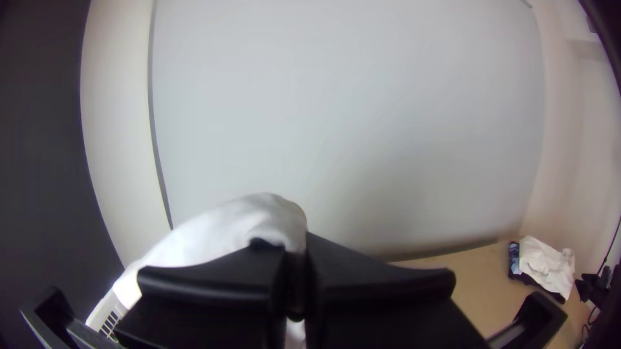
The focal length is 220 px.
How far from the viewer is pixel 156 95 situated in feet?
2.273

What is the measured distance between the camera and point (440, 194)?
0.732 m

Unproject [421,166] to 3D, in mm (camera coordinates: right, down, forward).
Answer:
(452, -45, 705)

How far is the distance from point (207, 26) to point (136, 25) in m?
0.384

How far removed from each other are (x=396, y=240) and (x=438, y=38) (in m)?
0.792

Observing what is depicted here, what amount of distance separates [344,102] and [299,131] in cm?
17.3

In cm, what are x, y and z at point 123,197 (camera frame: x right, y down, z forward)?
(-83.5, 9.1, 85.6)

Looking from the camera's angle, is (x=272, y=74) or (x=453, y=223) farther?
(x=453, y=223)

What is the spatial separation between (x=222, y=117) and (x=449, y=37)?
0.874 metres

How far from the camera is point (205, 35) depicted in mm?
615

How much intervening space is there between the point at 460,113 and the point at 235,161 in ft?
2.760

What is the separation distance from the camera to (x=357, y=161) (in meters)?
0.721

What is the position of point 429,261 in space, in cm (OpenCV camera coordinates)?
(43.6, 26.8, 59.3)

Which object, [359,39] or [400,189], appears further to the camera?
[400,189]

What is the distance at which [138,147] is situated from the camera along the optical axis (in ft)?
2.509

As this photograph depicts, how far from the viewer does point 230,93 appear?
2.233 feet

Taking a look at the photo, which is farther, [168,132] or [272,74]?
[168,132]

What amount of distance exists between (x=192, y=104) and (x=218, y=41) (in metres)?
0.242

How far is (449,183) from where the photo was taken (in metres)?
0.714

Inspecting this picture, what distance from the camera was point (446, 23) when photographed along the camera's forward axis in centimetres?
51.8

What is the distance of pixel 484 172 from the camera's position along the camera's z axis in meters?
0.684
